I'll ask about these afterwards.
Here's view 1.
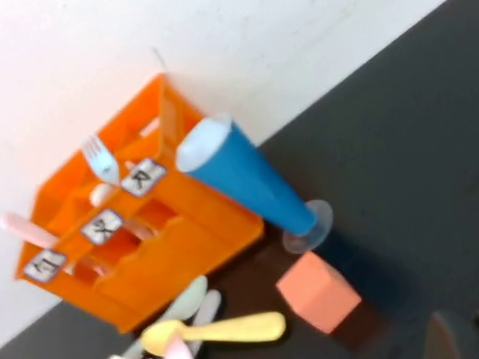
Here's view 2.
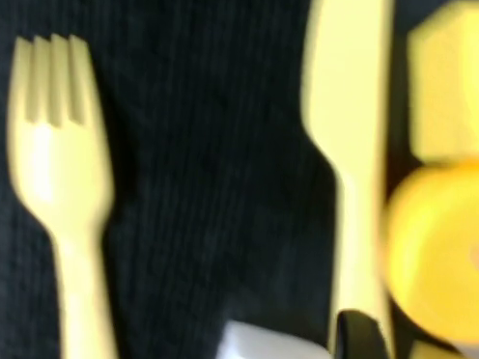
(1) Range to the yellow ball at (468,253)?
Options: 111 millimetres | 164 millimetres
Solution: 164 millimetres
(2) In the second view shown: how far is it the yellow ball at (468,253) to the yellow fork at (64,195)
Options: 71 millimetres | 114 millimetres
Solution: 114 millimetres
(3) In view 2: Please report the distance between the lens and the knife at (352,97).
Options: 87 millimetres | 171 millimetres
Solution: 171 millimetres
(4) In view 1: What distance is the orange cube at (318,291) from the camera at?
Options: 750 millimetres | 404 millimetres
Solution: 404 millimetres
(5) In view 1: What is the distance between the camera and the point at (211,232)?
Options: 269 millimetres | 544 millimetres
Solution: 544 millimetres
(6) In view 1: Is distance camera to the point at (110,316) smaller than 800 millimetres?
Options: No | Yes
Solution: Yes
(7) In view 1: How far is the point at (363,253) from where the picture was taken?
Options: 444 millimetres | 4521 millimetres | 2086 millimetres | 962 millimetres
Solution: 444 millimetres
